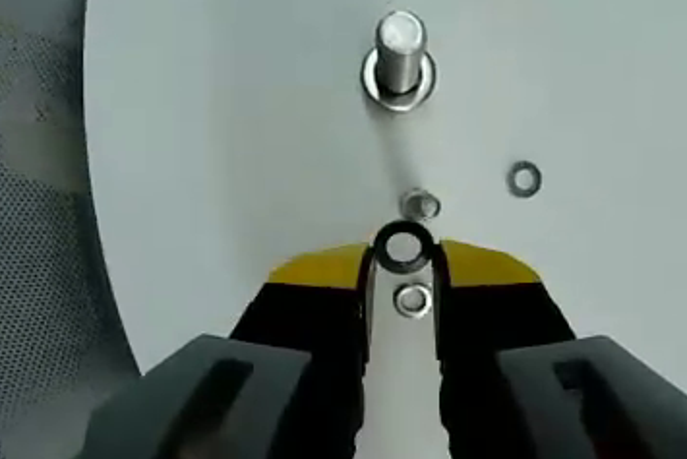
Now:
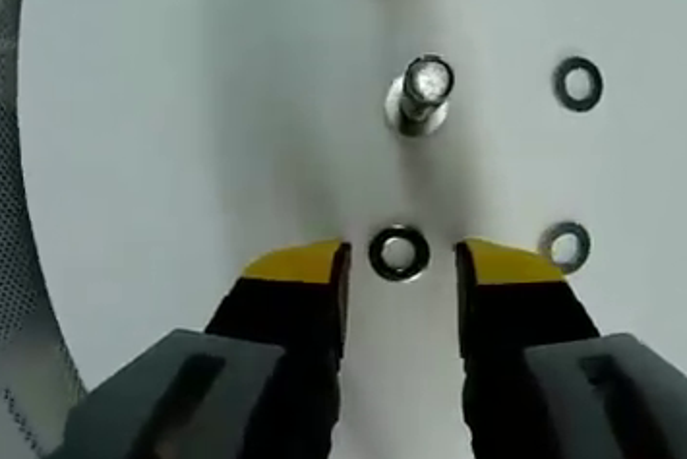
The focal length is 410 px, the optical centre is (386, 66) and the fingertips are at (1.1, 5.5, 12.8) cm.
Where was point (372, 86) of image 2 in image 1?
[381, 199]
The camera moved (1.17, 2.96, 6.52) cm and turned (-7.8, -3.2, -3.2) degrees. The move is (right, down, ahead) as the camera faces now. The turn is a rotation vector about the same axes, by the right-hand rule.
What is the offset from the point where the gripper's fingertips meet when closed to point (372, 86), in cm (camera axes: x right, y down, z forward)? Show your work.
Same point in image 1: (381, 199)
Lens distortion: too large to triangulate
Estimated depth ≈ 13.5 cm
Right of the camera = (x - centre x) × depth / focal length = (372 - 386) × 13.5 / 410 = -0.5 cm
Down from the camera = (y - centre y) × depth / focal length = (86 - 66) × 13.5 / 410 = 0.7 cm
From the fingertips = (right, down, depth) - fingertips = (-0.5, 0.7, 13.5) - (1.1, 5.5, 12.8) = (-1.6, -4.8, 0.7) cm
Between the fingers? no
